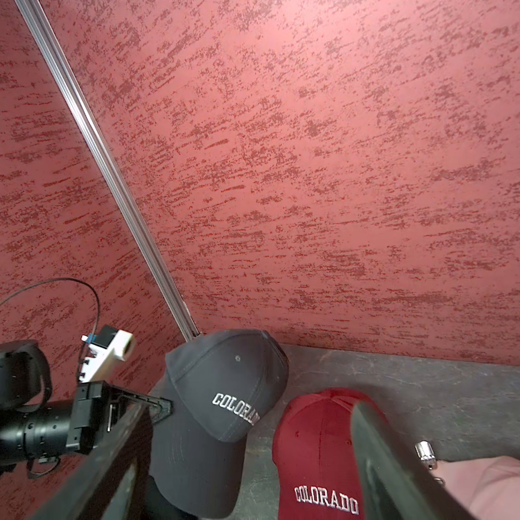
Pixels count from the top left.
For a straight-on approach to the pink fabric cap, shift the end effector 10 in to the right and 9 in down.
